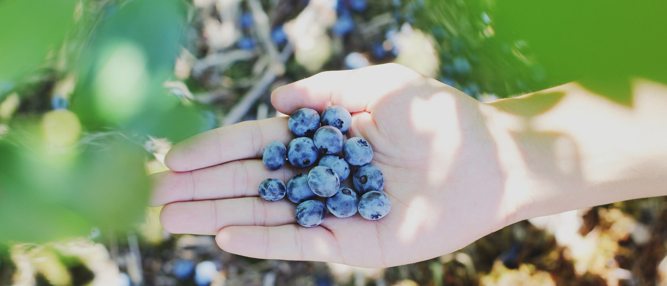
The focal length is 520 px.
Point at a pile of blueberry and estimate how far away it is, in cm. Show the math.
Pixel: (325, 169)
Endpoints: (288, 127), (379, 218)
Apparent size = sqrt((379 - 288)^2 + (218 - 127)^2) = 129 px
True size: about 6.4 cm
Distance = focal length * true size / apparent size = 520 * 6.4 / 129 = 25.8 cm
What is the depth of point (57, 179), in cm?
10.1
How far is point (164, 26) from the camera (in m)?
0.101
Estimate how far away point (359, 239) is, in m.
0.250
